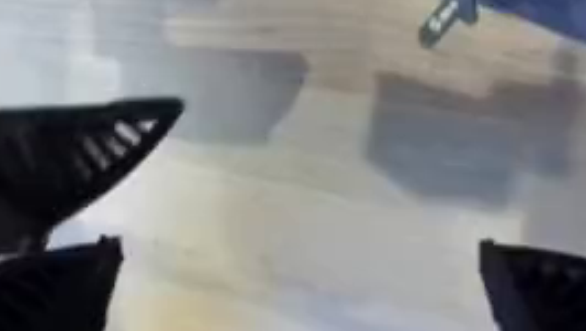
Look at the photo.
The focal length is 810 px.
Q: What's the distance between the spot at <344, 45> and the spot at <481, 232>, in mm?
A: Approx. 95 mm.
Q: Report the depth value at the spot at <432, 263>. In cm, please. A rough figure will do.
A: Approx. 34 cm.
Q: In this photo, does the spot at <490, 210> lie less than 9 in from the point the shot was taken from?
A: No.
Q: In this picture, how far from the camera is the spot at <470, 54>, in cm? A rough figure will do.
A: Approx. 31 cm.
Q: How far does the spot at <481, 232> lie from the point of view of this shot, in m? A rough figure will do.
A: Approx. 0.33 m.
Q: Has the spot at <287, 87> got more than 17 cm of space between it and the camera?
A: Yes.
